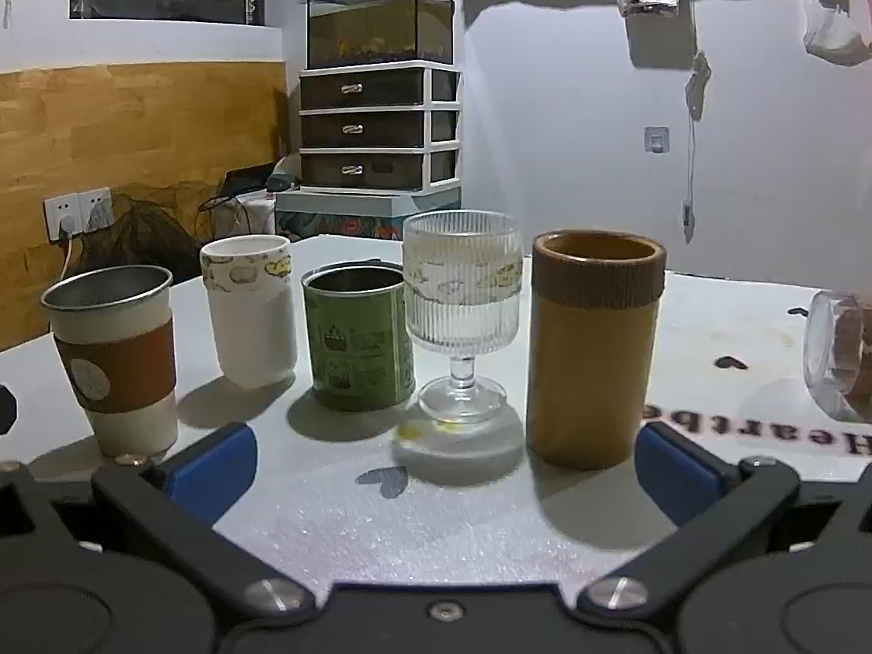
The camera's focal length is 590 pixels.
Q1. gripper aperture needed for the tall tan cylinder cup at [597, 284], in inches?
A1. About 2.6 in, judging by the image.

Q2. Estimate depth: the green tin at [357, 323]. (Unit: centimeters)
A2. The depth is 36.3 cm.

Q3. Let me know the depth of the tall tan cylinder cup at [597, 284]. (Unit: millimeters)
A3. Its depth is about 280 mm.

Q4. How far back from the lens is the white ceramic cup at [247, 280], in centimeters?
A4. Its depth is about 37.4 cm.

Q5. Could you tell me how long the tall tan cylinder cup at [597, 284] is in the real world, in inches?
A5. Roughly 5.3 in.

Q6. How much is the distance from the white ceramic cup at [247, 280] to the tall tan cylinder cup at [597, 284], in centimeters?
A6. My estimate is 22.7 cm.

